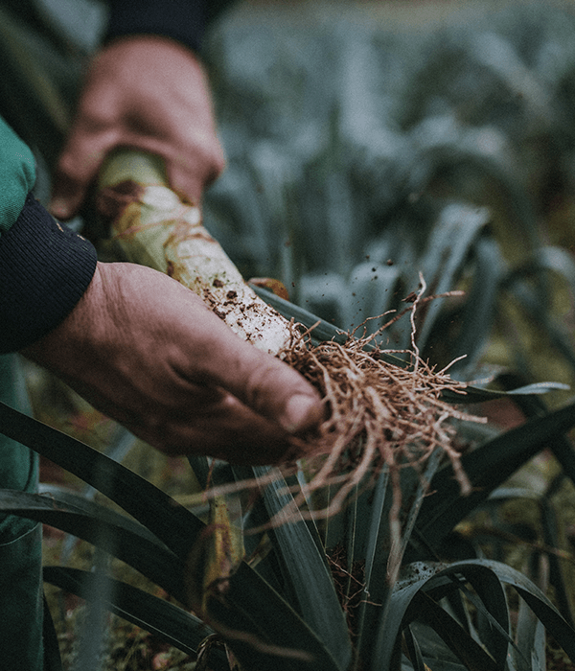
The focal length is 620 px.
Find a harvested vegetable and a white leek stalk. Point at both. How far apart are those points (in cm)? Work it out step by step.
Harvested vegetable: pixel (341, 373), depth ≈ 29.4 cm
White leek stalk: pixel (185, 249), depth ≈ 35.6 cm
Difference in the image plane ≈ 10.8 cm
Depth difference = 35.6 - 29.4 = 6.2 cm
Straight-line distance = √(difference in the image plane² + depth difference²) = √(10.8² + 6.2²) = 12.5 cm
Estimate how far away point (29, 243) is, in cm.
28.7
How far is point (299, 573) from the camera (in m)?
0.29
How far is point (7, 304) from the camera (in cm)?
27.5
